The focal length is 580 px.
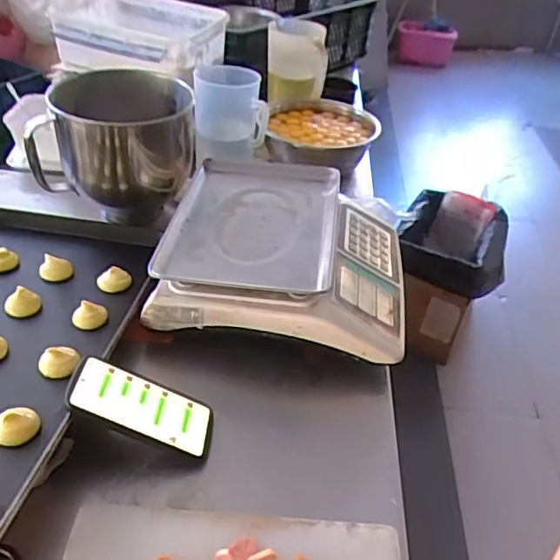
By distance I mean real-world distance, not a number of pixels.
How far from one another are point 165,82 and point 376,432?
689 millimetres

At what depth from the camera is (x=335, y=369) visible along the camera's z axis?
0.795 metres

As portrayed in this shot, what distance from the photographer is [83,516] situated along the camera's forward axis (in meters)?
0.590

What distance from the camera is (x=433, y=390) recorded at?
2.010m

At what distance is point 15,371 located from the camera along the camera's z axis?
715 mm

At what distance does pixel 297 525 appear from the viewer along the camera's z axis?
609 millimetres

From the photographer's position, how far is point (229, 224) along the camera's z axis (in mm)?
858

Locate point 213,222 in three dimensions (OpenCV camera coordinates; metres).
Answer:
(-0.100, -0.087, 0.877)

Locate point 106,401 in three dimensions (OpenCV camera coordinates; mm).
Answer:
(-193, 135, 646)

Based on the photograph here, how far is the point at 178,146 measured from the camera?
97.6cm

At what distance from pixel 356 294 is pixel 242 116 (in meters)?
0.557

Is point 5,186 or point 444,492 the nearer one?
point 5,186

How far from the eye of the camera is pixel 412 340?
6.505ft

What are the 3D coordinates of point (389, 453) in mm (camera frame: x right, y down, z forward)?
(137, 218, 731)

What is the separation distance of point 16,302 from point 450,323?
60.93 inches

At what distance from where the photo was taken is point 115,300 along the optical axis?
0.861 m

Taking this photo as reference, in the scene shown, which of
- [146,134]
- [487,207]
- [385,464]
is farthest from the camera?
[487,207]

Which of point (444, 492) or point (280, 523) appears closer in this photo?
point (280, 523)

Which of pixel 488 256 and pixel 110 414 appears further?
pixel 488 256

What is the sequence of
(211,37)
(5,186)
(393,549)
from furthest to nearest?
(211,37) → (5,186) → (393,549)

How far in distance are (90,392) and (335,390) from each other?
33.2cm

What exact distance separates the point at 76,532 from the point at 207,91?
2.728 feet

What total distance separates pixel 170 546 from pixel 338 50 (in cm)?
186.7
